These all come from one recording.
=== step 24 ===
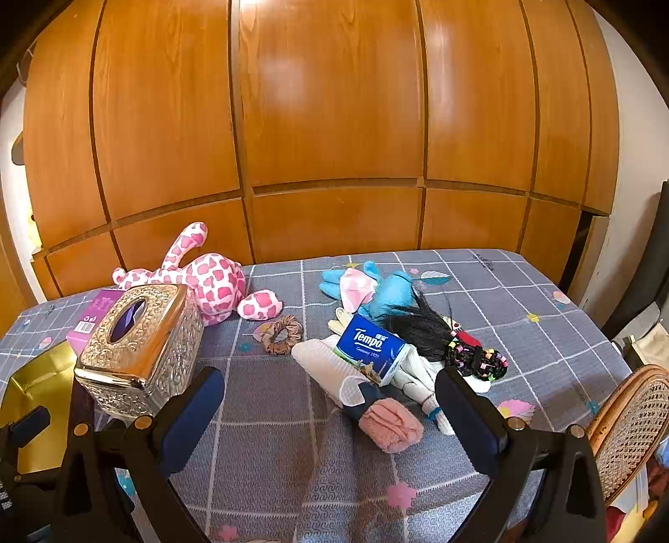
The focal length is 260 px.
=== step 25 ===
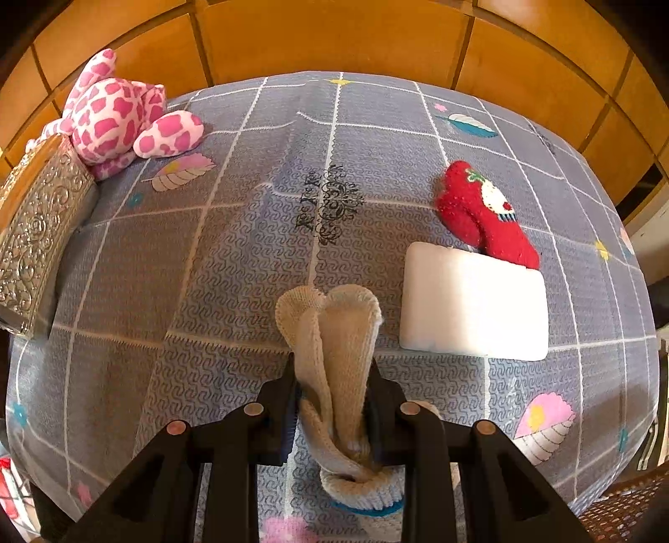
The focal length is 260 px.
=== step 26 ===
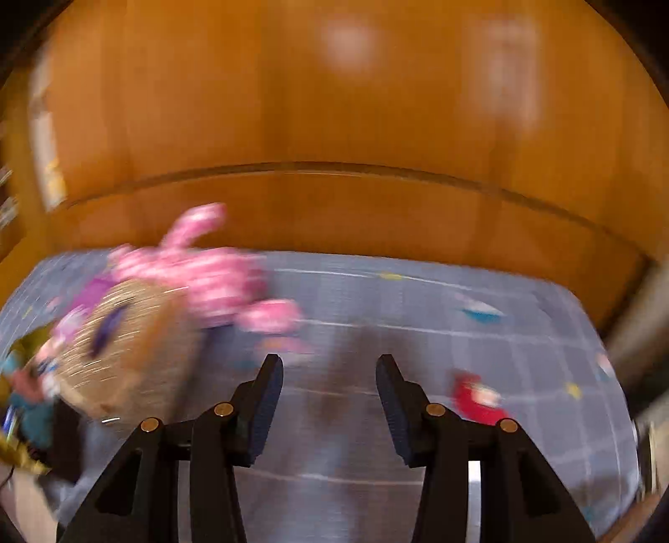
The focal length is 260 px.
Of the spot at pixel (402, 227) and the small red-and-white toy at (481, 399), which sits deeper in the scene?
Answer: the spot at pixel (402, 227)
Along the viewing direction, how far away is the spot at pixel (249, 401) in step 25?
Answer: 4.7in
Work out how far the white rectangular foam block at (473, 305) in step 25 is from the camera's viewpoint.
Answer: 4.8in
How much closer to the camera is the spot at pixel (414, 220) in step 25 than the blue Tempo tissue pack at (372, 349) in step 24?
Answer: 4.2in
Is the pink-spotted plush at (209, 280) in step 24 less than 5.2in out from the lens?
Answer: no
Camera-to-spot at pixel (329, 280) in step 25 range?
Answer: 5.8in
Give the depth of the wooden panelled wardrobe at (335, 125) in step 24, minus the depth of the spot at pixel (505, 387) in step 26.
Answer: 6.7in
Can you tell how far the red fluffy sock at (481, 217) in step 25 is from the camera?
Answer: 5.2in
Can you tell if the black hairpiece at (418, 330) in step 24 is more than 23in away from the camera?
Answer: no
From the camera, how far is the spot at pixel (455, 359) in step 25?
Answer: 5.1in
